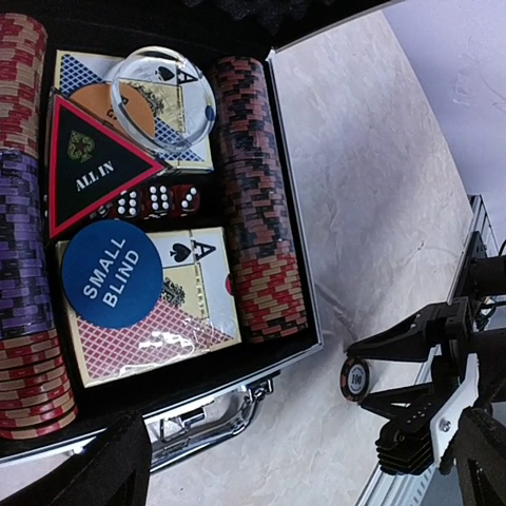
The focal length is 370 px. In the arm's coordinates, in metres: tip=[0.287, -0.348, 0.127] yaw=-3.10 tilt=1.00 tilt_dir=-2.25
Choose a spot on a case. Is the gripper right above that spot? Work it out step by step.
Case: at (172, 394)
Where the gripper would land: (161, 397)
Offset right in the picture: about 0.007 m
Offset up in the picture: about 0.001 m
Picture right, in the arm's axes = (cos(yaw), sin(yaw)) = (cos(-3.10), sin(-3.10)) = (-0.999, -0.042)
Picture up, in the arm's axes = (-sin(yaw), cos(yaw)) = (0.042, -0.999)
Move = offset right * picture right + offset up * picture up = 0.007 * (-0.999, -0.042) + 0.001 * (0.042, -0.999) = (-0.007, -0.001) m
Target = tip + move = (0.287, -0.348) + (-0.007, -0.001) = (0.280, -0.349) m
Distance to move = sqrt((-0.007)^2 + (-0.001)^2) = 0.007 m
Lined up (within 0.02 m)? 0.007 < 0.02, so yes
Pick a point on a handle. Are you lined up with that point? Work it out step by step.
Handle: at (172, 448)
Where the gripper would land: (161, 397)
Offset right in the picture: about 0.018 m
Offset up in the picture: about -0.034 m
Picture right, in the arm's axes = (cos(yaw), sin(yaw)) = (cos(-3.10), sin(-3.10)) = (-0.999, -0.042)
Picture up, in the arm's axes = (-sin(yaw), cos(yaw)) = (0.042, -0.999)
Move = offset right * picture right + offset up * picture up = 0.018 * (-0.999, -0.042) + (-0.034) * (0.042, -0.999) = (-0.019, 0.033) m
Target = tip + move = (0.287, -0.348) + (-0.019, 0.033) = (0.268, -0.315) m
Distance to move = sqrt((-0.019)^2 + 0.033^2) = 0.038 m
Lined up (within 0.02 m)? 0.038 >= 0.02, so no
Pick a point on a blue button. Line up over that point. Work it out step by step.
Blue button: at (111, 268)
Where the gripper would land: (161, 397)
Offset right in the picture: about -0.027 m
Offset up in the picture: about 0.057 m
Picture right, in the arm's axes = (cos(yaw), sin(yaw)) = (cos(-3.10), sin(-3.10)) = (-0.999, -0.042)
Picture up, in the arm's axes = (-sin(yaw), cos(yaw)) = (0.042, -0.999)
Move = offset right * picture right + offset up * picture up = -0.027 * (-0.999, -0.042) + 0.057 * (0.042, -0.999) = (0.029, -0.056) m
Target = tip + move = (0.287, -0.348) + (0.029, -0.056) = (0.316, -0.404) m
Distance to move = sqrt(0.029^2 + (-0.056)^2) = 0.063 m
Lined up before the move (within 0.02 m)? 0.063 >= 0.02, so no
